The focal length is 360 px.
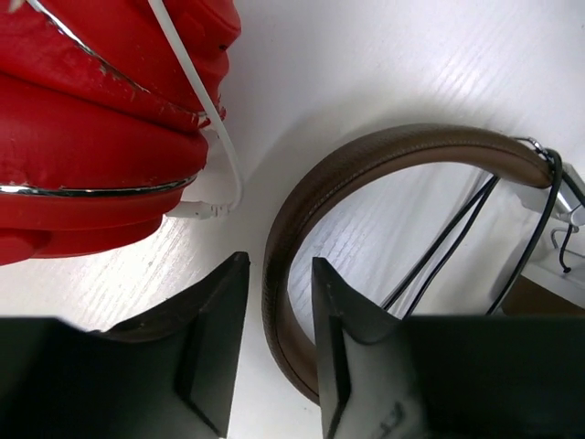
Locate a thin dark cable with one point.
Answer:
(442,239)

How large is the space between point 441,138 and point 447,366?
4.73 inches

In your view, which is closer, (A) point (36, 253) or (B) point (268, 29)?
(A) point (36, 253)

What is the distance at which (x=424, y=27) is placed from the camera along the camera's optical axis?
16.1 cm

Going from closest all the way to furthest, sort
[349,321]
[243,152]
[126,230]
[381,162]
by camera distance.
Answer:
[349,321], [126,230], [381,162], [243,152]

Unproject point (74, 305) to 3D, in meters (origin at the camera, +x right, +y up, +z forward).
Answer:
(-0.101, -0.038, 0.164)

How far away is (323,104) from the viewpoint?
162 mm

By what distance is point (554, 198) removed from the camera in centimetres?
15.2

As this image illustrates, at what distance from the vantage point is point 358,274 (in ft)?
0.620

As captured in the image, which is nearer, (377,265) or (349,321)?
(349,321)

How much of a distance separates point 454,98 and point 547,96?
5.3 centimetres

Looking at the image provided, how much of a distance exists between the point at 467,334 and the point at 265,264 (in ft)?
0.407

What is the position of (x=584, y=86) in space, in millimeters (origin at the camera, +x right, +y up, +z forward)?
(152, 71, 185)

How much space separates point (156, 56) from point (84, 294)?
125mm

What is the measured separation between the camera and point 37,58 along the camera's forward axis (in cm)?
7.6

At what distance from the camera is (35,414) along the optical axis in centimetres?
3.2

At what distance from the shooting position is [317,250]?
0.181 meters

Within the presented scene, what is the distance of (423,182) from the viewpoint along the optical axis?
18.2 cm
